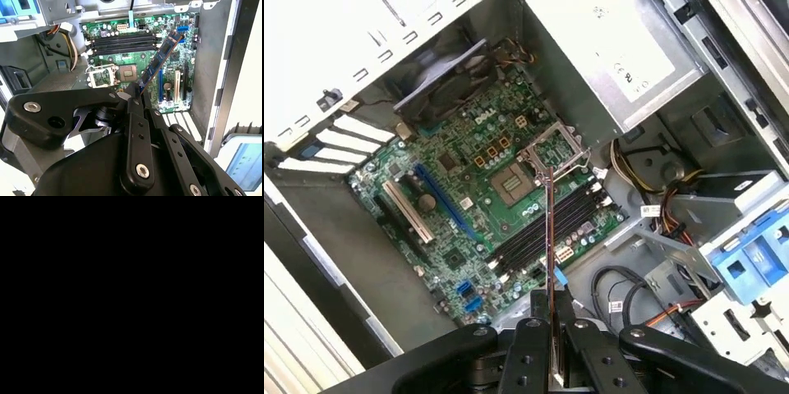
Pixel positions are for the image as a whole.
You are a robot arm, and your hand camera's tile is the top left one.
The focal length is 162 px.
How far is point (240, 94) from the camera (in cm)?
43.4
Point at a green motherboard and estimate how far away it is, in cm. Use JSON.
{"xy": [180, 94], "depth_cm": 41.9}
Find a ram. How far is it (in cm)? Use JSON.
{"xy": [159, 60], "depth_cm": 14.1}
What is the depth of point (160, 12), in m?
0.332
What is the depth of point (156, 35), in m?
0.341
